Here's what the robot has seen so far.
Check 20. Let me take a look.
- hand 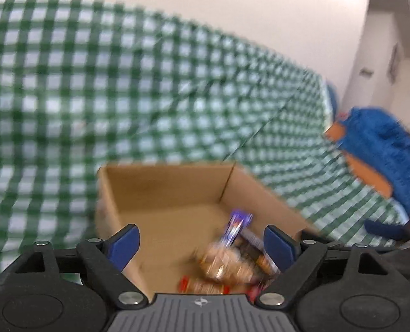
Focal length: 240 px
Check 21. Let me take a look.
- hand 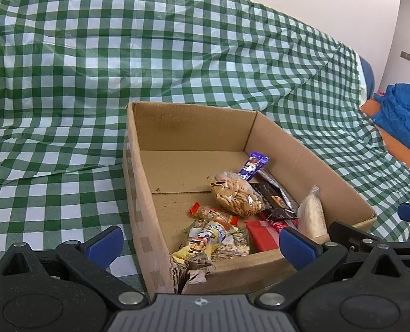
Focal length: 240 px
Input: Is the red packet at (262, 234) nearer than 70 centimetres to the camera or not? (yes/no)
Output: yes
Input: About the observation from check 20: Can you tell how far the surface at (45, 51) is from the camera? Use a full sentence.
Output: The surface at (45, 51) has a depth from the camera of 42.0 centimetres.
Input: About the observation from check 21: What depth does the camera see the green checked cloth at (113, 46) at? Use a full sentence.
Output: The green checked cloth at (113, 46) sits 55.0 centimetres from the camera.
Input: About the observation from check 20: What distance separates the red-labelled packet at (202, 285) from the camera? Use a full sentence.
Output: The range from the camera to the red-labelled packet at (202, 285) is 30.8 centimetres.
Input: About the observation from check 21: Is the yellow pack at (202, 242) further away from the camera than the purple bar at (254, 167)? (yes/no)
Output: no
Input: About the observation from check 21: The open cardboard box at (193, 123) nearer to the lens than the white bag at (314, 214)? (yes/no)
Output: no
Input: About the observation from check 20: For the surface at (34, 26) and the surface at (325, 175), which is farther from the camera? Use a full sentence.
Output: Out of the surface at (34, 26) and the surface at (325, 175), the one further from the camera is the surface at (325, 175).
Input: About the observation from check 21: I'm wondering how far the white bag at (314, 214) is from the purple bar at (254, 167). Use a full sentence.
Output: The purple bar at (254, 167) and the white bag at (314, 214) are 13.9 centimetres apart.
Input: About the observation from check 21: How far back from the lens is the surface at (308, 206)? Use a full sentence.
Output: Along the camera's viewing axis, the surface at (308, 206) is 33.5 centimetres out.
